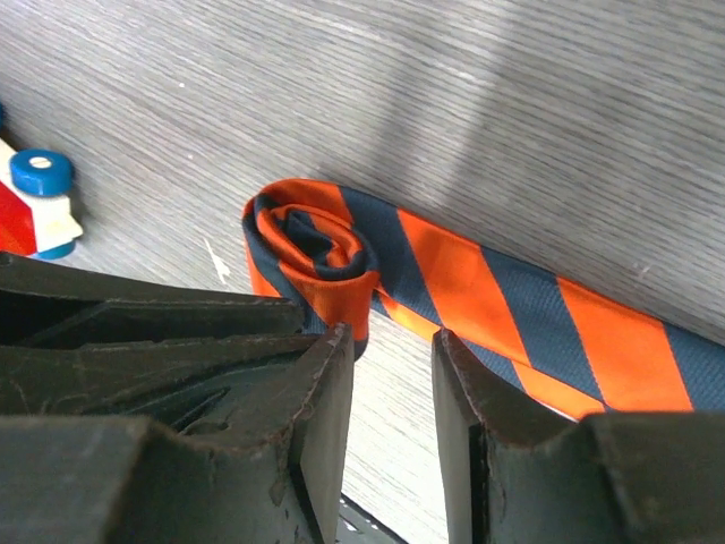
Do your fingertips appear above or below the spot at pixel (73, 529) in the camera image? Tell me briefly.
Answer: The fingertips appear above the spot at pixel (73, 529) in the camera image.
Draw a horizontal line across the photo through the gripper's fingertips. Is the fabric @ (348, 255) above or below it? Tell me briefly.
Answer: In the photo, the fabric @ (348, 255) is above the gripper's fingertips.
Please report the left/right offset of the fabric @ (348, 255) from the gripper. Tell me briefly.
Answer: About 14 millimetres left.
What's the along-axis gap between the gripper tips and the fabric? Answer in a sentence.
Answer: The fabric is 28 millimetres ahead.
